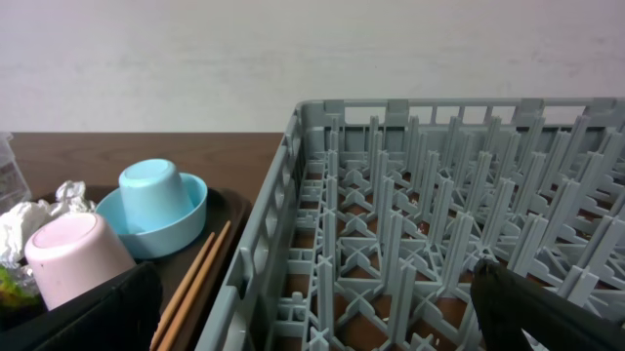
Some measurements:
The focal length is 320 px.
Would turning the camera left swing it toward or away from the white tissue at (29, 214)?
toward
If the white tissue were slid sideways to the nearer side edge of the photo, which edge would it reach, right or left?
left
